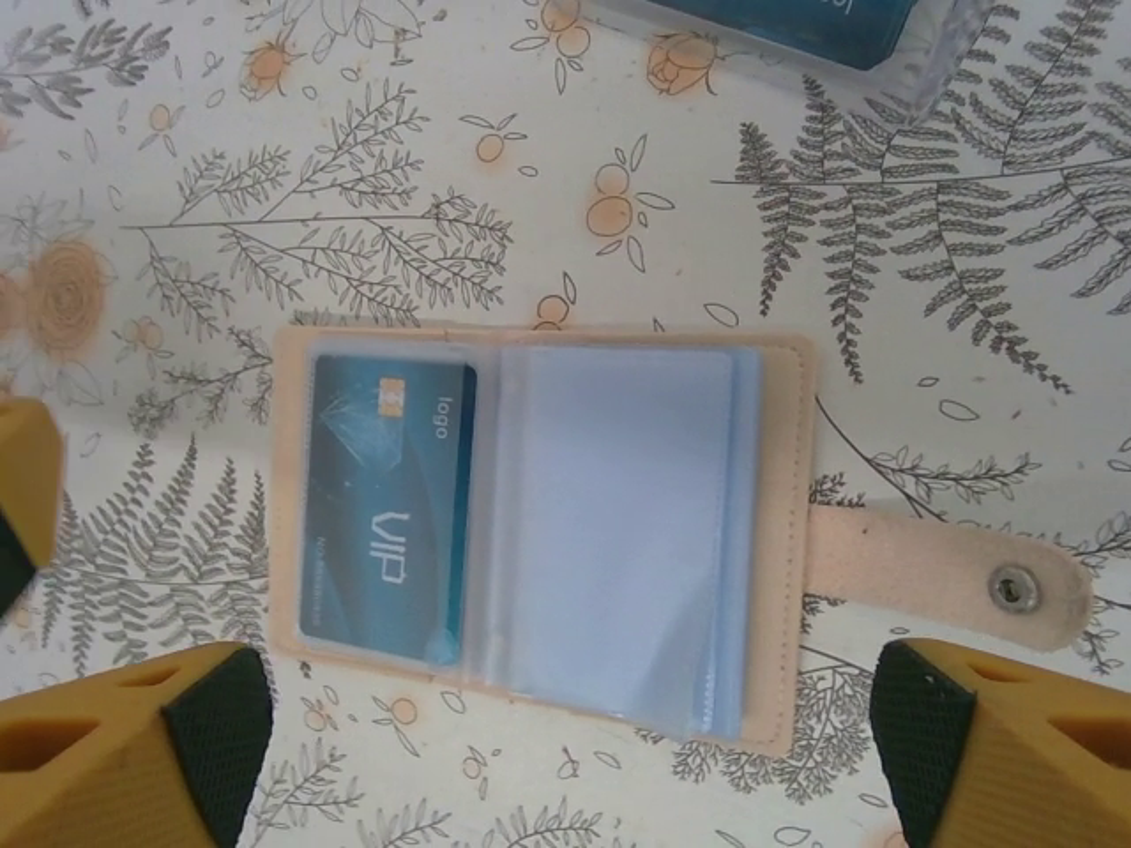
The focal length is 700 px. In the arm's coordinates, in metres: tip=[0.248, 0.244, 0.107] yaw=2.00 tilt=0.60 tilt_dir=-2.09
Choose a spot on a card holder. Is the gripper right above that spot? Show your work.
Card holder: pixel (622, 569)
Going straight down, the gripper lands at: (703, 559)
Gap right in the picture ≈ -0.022 m
Gap up in the picture ≈ -0.004 m
Picture right, in the arm's axes = (cos(yaw), sin(yaw)) = (cos(2.00), sin(2.00)) = (-0.416, 0.909)
Picture up, in the arm's axes = (-sin(yaw), cos(yaw)) = (-0.909, -0.416)
Move = gap right × picture right + gap up × picture up = -0.022 × (-0.416, 0.909) + (-0.004) × (-0.909, -0.416) = (0.013, -0.018) m
New position = tip + move = (0.248, 0.244) + (0.013, -0.018) = (0.261, 0.226) m
Length of the move = √(0.013² + (-0.018)²) = 0.022 m
Lined up (within 0.02 m)? 0.022 ≥ 0.02, so no
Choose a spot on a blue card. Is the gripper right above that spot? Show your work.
Blue card: pixel (391, 419)
Going straight down, the gripper lands at: (703, 559)
Gap right in the picture ≈ -0.089 m
Gap up in the picture ≈ 0.037 m
Picture right, in the arm's axes = (cos(yaw), sin(yaw)) = (cos(2.00), sin(2.00)) = (-0.416, 0.909)
Picture up, in the arm's axes = (-sin(yaw), cos(yaw)) = (-0.909, -0.416)
Move = gap right × picture right + gap up × picture up = -0.089 × (-0.416, 0.909) + 0.037 × (-0.909, -0.416) = (0.003, -0.096) m
New position = tip + move = (0.248, 0.244) + (0.003, -0.096) = (0.251, 0.148) m
Length of the move = √(0.003² + (-0.096)²) = 0.096 m
Lined up (within 0.02 m)? 0.096 ≥ 0.02, so no
